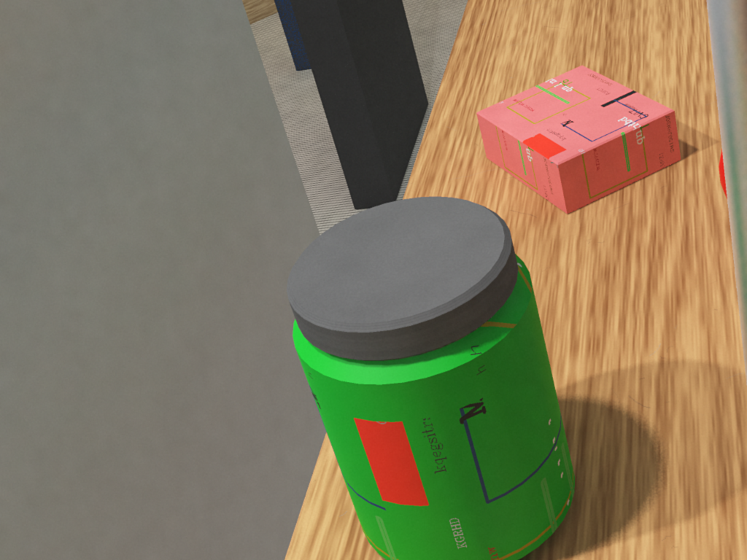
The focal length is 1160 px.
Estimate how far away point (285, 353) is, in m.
1.246
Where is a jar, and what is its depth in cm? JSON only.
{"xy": [433, 380], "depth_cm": 35.8}
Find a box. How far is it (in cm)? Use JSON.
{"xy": [579, 137], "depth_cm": 59.1}
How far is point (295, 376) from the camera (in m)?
1.265
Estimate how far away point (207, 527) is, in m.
1.033
